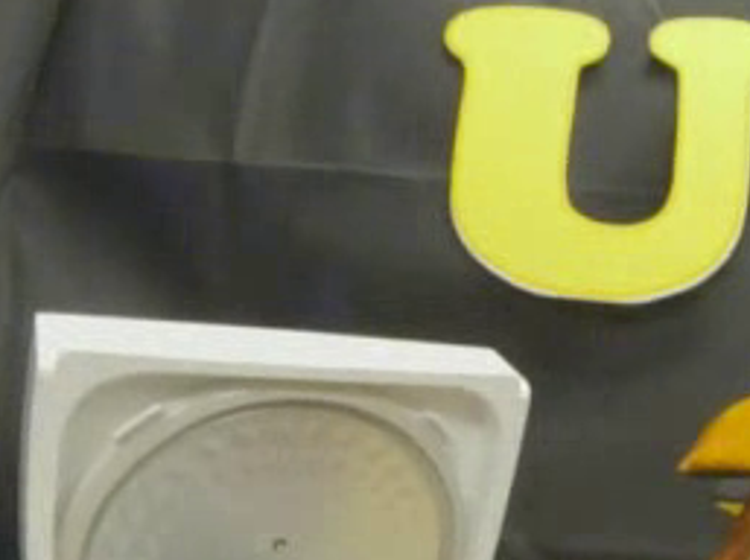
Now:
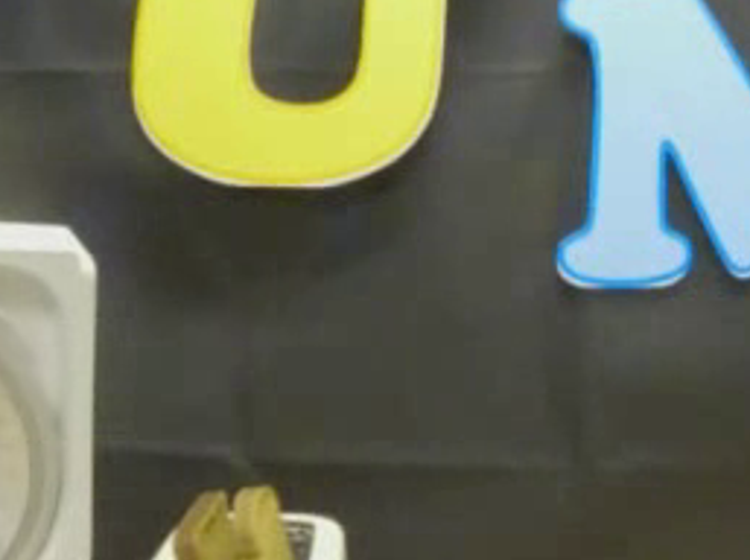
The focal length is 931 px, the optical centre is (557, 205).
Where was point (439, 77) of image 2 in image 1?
[745, 206]
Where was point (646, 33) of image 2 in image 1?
out of view
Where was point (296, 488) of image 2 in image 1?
out of view
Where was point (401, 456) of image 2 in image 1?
[683, 552]
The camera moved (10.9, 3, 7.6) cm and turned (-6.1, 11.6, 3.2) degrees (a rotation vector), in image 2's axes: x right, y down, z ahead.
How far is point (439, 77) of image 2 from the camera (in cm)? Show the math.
Match in image 1: (745, 206)
Lens distortion: too large to triangulate
Depth by eye ≈ 85.0 cm
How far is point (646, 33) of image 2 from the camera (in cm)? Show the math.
Match in image 1: out of view, so can't triangulate
Depth by eye ≈ 85.8 cm
